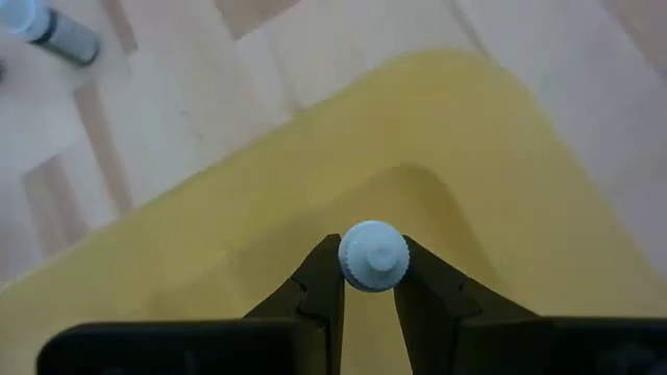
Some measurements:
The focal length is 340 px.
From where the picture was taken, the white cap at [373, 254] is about 3 in away.
